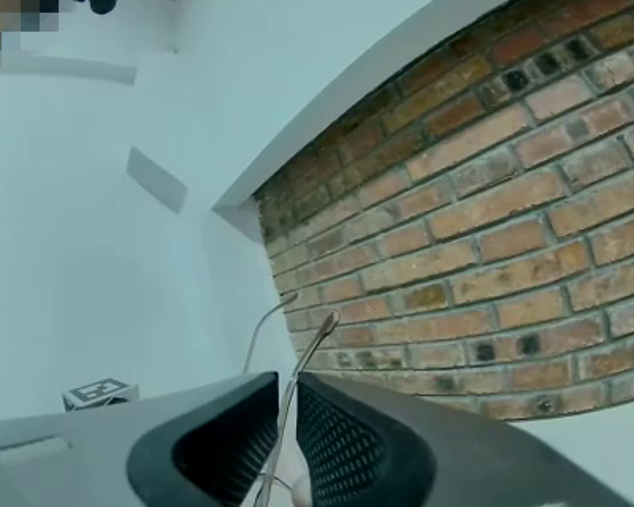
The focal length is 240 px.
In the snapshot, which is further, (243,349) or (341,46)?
(243,349)

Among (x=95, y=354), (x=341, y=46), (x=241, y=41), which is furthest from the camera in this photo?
(x=241, y=41)

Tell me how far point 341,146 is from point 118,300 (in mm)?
680

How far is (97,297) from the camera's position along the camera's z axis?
44.8 cm

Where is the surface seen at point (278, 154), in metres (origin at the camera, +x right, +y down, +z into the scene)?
(-0.092, -0.242, 0.552)

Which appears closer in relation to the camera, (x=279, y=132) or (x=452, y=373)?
(x=452, y=373)

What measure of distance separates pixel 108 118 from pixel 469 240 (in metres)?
1.067

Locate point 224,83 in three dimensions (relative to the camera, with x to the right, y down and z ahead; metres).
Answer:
(-0.260, -0.499, 0.579)

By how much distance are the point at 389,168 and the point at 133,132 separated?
794 mm

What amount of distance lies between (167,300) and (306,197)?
46.9 cm

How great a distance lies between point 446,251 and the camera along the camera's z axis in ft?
1.387

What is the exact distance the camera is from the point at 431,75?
1.344 feet

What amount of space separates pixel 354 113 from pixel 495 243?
416 mm

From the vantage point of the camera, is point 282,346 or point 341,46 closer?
point 341,46

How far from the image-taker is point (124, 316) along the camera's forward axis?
1.567 feet

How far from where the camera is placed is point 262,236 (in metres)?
0.784

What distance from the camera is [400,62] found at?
0.395 metres

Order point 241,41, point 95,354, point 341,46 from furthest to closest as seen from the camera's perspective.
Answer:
point 241,41 → point 95,354 → point 341,46

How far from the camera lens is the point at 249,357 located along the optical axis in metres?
0.624

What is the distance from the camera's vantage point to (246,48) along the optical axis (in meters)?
0.507

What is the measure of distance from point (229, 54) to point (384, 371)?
95.0cm

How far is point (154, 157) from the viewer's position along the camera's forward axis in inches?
25.09

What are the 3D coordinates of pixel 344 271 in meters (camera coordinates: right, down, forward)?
(0.067, 0.044, 0.572)
